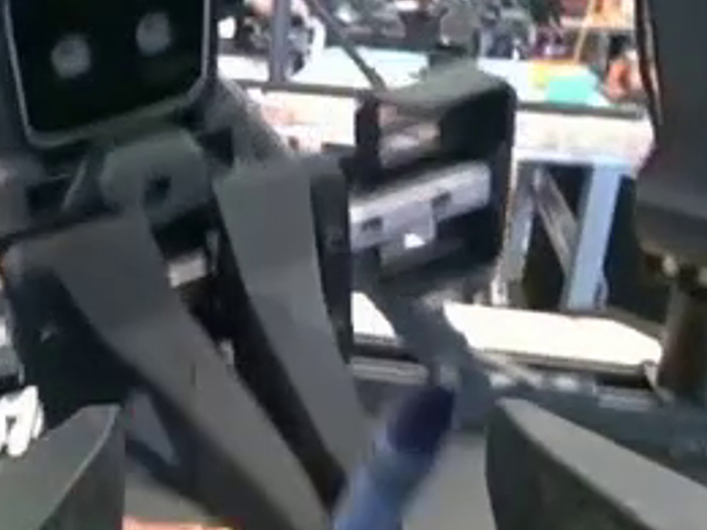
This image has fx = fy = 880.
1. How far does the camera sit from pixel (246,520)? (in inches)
5.7 in
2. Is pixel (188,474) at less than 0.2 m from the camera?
yep
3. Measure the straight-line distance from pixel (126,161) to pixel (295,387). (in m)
0.063 m
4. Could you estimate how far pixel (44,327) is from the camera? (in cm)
15.8 cm
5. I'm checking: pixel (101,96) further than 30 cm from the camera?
nope
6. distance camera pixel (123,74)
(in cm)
17.9 cm
